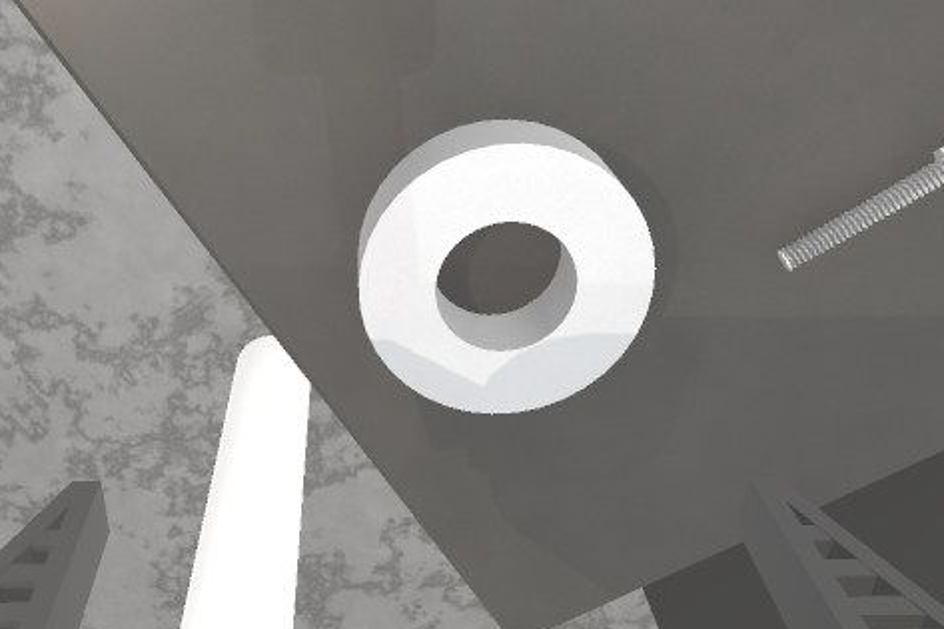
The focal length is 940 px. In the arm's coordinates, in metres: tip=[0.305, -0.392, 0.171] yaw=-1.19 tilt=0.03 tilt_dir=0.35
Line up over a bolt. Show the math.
Bolt: at (905, 192)
Where the gripper would land: (397, 260)
Gap right in the image ≈ 0.117 m
Gap up in the image ≈ 0.011 m
Image right, in the arm's axes = (cos(yaw), sin(yaw)) = (cos(-1.19), sin(-1.19)) = (0.372, -0.928)
Image up, in the arm's axes = (-sin(yaw), cos(yaw)) = (0.928, 0.372)
Move = gap right × image right + gap up × image up = 0.117 × (0.372, -0.928) + 0.011 × (0.928, 0.372) = (0.054, -0.104) m
Goal = tip + move = (0.305, -0.392) + (0.054, -0.104) = (0.359, -0.496) m
Distance to move = √(0.054² + (-0.104)²) = 0.117 m
Lined up already (within 0.02 m)? 0.117 ≥ 0.02, so no
